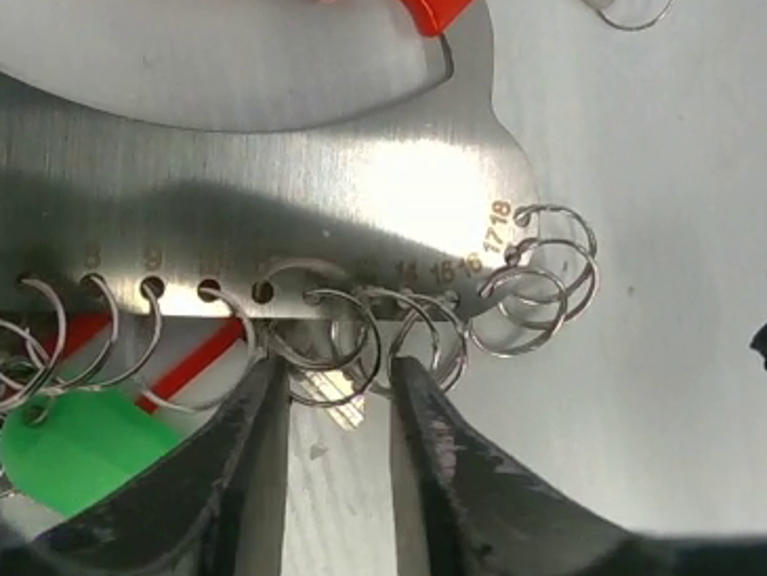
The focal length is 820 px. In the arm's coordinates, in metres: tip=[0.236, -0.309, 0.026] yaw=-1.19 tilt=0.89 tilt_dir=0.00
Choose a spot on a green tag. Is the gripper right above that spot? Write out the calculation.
Green tag: pixel (72, 448)
Spot straight below the gripper: (318, 367)
Error right in the image ~ -0.045 m
Error up in the image ~ -0.009 m
Image right, in the arm's axes = (cos(yaw), sin(yaw)) = (cos(-1.19), sin(-1.19)) = (0.372, -0.928)
Image up, in the arm's axes = (-sin(yaw), cos(yaw)) = (0.928, 0.372)
Move = error right * image right + error up * image up = -0.045 * (0.372, -0.928) + (-0.009) * (0.928, 0.372) = (-0.025, 0.038) m
Target = tip + move = (0.236, -0.309) + (-0.025, 0.038) = (0.211, -0.271) m
Distance to move = sqrt((-0.025)**2 + 0.038**2) = 0.045 m
Lined up (within 0.02 m)? 0.045 >= 0.02, so no
